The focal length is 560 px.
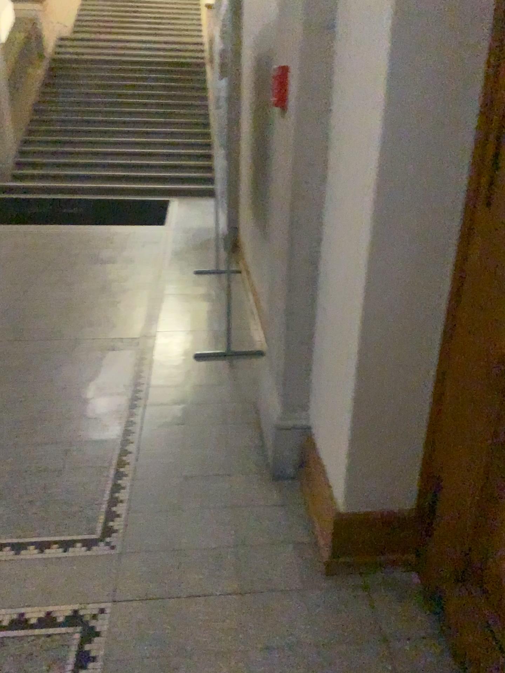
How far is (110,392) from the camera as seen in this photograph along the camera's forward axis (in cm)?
295

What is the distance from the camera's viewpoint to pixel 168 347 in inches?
138

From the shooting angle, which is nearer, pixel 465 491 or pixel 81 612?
pixel 465 491

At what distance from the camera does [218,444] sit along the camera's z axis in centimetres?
251

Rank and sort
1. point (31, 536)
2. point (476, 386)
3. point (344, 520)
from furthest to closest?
point (31, 536), point (344, 520), point (476, 386)

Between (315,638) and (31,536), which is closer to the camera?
(315,638)

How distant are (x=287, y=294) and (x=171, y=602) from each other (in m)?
1.10

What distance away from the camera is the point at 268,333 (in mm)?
2229

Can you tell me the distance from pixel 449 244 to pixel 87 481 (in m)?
1.65

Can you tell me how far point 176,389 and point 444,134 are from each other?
2009 millimetres

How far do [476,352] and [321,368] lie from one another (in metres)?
0.73

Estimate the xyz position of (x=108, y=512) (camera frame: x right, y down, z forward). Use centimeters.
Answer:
(-54, 69, 208)

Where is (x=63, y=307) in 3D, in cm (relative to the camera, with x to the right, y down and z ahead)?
(-140, -16, 412)

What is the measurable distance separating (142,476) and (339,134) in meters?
1.52

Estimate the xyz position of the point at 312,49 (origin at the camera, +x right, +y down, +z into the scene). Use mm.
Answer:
(191, -868, 1728)

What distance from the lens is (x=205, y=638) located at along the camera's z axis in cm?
160

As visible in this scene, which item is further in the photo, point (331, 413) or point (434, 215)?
point (331, 413)

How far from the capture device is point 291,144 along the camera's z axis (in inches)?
73.7

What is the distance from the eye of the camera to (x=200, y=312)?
4.07 metres

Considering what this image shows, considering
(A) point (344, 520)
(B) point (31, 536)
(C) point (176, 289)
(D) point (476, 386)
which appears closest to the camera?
(D) point (476, 386)

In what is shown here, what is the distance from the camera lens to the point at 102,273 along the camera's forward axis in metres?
4.94

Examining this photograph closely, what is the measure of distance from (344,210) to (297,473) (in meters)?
1.12

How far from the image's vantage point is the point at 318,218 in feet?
6.38
